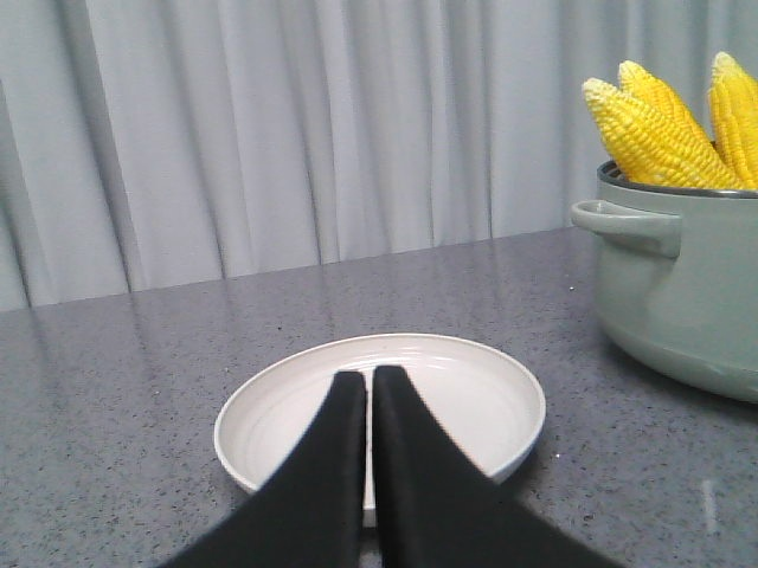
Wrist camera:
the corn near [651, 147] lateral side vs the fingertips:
Right
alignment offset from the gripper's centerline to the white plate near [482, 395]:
3 inches right and 6 inches down
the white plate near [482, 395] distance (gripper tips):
11 inches
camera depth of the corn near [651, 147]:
15 inches
